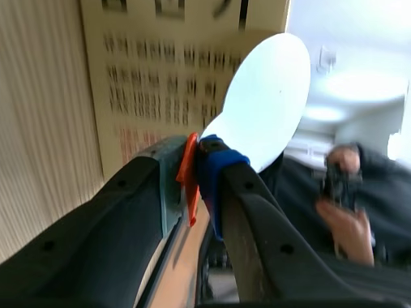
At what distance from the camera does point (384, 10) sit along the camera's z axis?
1881mm

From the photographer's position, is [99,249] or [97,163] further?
[97,163]

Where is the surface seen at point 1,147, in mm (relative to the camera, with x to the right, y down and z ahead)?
(-84, -3, 135)

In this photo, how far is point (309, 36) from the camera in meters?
2.51

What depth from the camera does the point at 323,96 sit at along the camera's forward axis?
2803 mm

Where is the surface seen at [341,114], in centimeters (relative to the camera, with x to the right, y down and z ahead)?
(130.9, -37.7, 295.3)

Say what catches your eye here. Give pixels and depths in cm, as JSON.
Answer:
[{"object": "spoon", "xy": [264, 102], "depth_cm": 15.2}]

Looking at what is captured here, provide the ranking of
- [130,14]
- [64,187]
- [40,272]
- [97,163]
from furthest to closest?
[97,163] > [64,187] > [130,14] > [40,272]

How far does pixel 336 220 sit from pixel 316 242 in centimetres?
12.6

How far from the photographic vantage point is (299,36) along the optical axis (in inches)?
100.49

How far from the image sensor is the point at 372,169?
0.98 m

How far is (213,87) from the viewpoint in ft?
0.52

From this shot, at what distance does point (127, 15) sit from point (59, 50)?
0.04m

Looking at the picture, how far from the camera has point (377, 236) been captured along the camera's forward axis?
0.91 meters

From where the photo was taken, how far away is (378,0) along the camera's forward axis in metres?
1.80

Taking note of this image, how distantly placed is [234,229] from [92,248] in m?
0.03

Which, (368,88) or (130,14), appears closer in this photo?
(130,14)

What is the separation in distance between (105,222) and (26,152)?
10.1 cm
